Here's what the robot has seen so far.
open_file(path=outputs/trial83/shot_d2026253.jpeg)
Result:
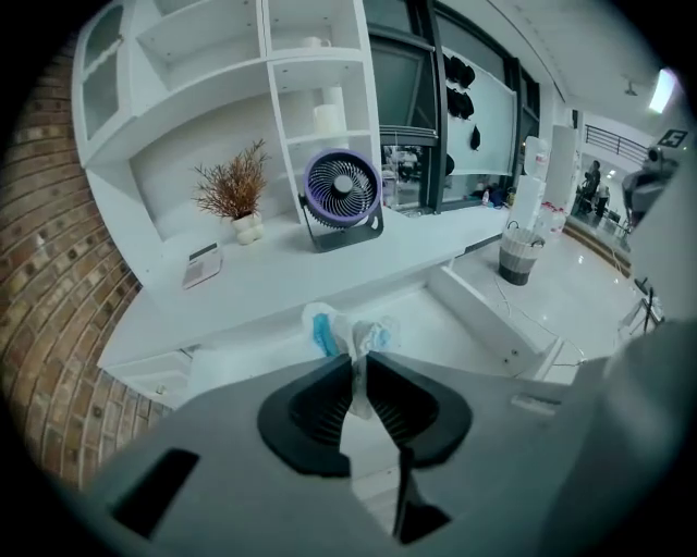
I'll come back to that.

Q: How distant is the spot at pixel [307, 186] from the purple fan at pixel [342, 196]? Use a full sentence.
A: The actual distance between the purple fan at pixel [342, 196] and the spot at pixel [307, 186] is close to 2.6 inches.
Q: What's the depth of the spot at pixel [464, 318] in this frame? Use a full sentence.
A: From the viewpoint of this photo, the spot at pixel [464, 318] is 11.8 inches away.
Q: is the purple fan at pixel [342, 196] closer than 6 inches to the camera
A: no
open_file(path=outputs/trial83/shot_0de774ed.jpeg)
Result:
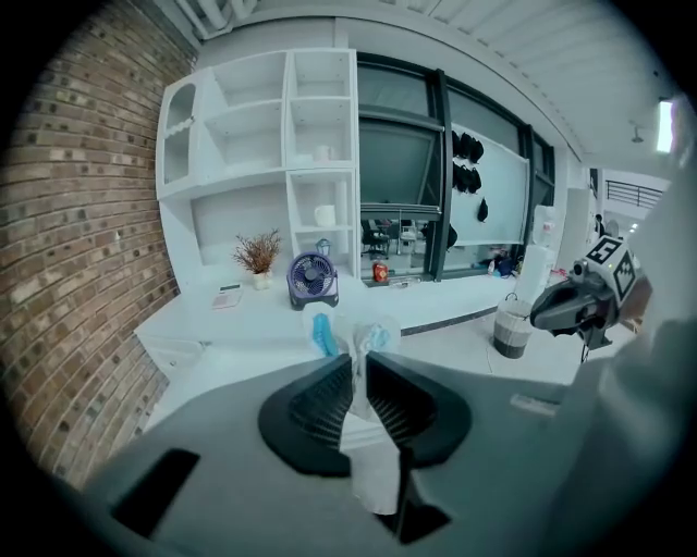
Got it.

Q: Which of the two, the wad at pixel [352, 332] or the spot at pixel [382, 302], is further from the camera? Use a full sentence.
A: Depth comparison of the wad at pixel [352, 332] and the spot at pixel [382, 302]: the farther is the spot at pixel [382, 302].
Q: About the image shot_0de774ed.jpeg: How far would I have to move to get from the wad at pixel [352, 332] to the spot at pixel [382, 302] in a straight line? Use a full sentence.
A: The spot at pixel [382, 302] lies at a distance from the wad at pixel [352, 332] of about 50.9 inches.
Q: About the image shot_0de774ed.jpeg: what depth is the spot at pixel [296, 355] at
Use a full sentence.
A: Relative to the camera, the spot at pixel [296, 355] sits at a depth of 19.4 inches.
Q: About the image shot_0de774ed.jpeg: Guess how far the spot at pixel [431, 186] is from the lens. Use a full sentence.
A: The spot at pixel [431, 186] appears at a camera distance of 54.2 inches.
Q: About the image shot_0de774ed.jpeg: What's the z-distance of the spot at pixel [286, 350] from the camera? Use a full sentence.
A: The estimated depth of the spot at pixel [286, 350] from the camera is 19.2 inches.
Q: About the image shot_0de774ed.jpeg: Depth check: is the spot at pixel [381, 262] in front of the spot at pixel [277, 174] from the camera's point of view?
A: no
